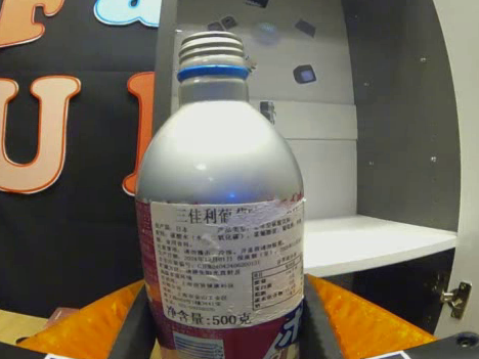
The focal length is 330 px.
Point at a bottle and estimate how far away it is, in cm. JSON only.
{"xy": [219, 186], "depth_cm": 9.6}
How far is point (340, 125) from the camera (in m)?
0.596
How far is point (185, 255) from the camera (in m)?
0.096
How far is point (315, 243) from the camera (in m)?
0.367
